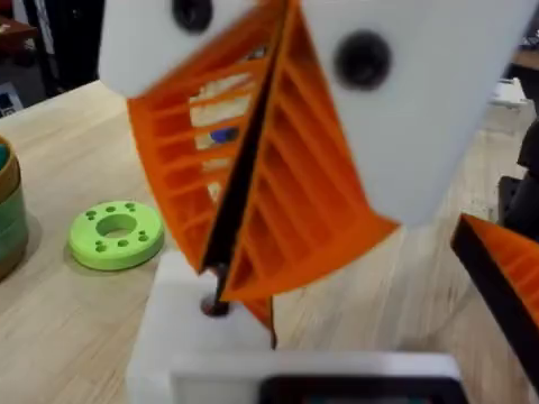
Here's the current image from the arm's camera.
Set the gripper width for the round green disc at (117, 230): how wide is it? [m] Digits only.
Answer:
0.085
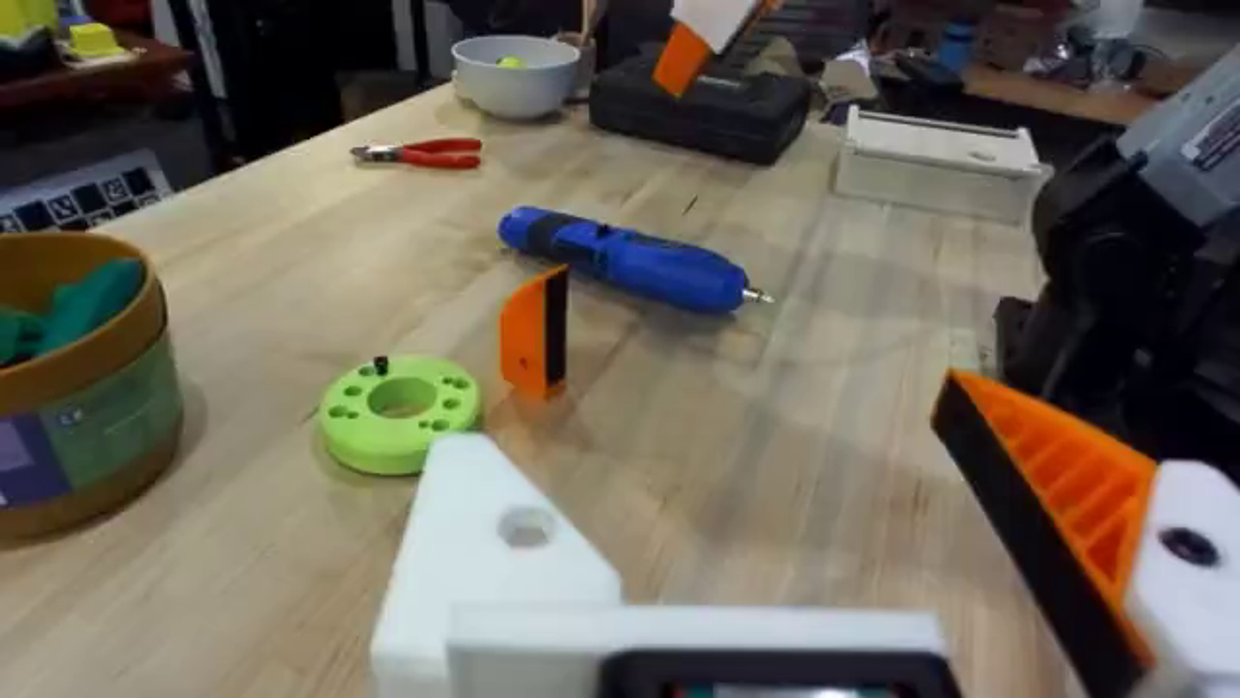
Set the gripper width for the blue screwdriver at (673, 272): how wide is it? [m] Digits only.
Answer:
0.042
